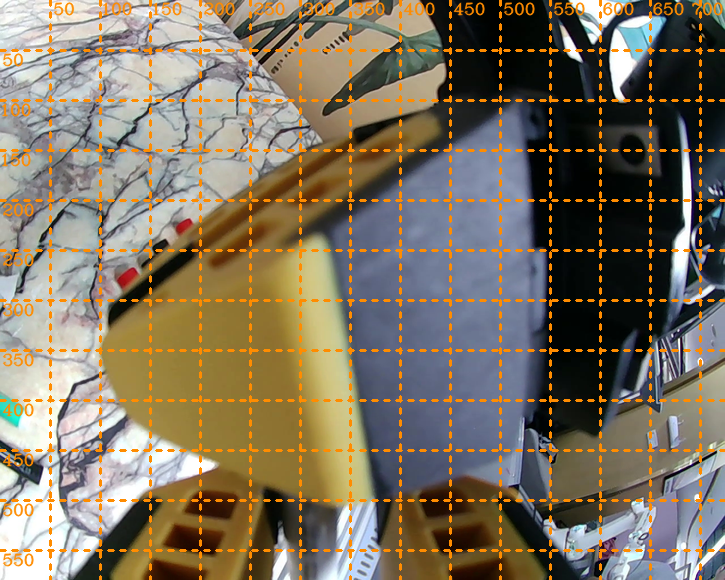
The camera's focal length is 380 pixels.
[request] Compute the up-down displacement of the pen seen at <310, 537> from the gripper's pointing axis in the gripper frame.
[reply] down: 0.3 inches
